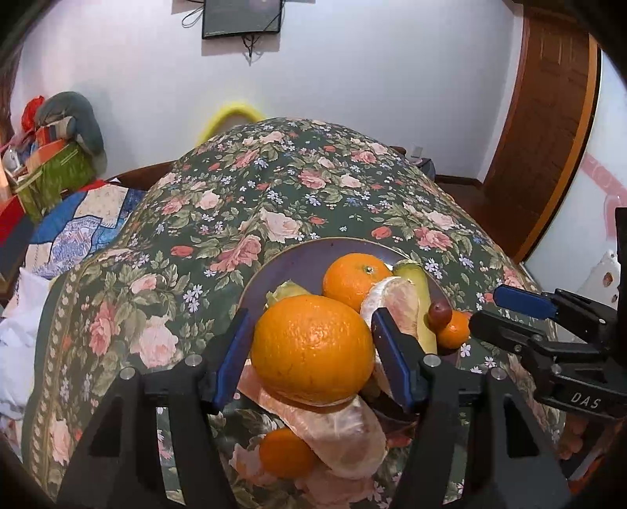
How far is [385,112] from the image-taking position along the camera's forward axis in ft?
4.369

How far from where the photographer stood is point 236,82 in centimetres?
101.5

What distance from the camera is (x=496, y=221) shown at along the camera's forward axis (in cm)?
156.1

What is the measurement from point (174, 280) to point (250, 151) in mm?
348

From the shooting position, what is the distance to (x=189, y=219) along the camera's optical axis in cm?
33.8

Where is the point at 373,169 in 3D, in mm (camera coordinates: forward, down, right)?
(462, -170, 120)

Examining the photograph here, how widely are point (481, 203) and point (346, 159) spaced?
1.908m

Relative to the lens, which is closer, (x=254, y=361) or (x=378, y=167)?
(x=254, y=361)

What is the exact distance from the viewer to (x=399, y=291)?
6.32 inches

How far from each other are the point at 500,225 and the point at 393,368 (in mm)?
2104

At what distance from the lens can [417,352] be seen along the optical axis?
8.2cm

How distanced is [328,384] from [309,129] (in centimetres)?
56.2

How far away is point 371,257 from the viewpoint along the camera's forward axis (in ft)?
0.654

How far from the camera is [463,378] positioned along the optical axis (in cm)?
6.5

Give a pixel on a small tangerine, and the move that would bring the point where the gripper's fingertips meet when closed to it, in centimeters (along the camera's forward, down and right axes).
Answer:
(455,329), offset (3.2, 2.7, 11.3)

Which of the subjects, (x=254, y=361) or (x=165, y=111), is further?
(x=165, y=111)

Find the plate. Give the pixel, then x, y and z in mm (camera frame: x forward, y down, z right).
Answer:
(290,258), at (233, 6, -23)

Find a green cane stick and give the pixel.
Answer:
(419,298)

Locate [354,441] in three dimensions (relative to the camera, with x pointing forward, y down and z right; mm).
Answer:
(106, 109, 23)

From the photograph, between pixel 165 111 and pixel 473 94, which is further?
pixel 473 94

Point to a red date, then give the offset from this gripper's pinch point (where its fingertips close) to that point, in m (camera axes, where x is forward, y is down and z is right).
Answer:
(439,314), offset (0.023, 0.010, 0.091)
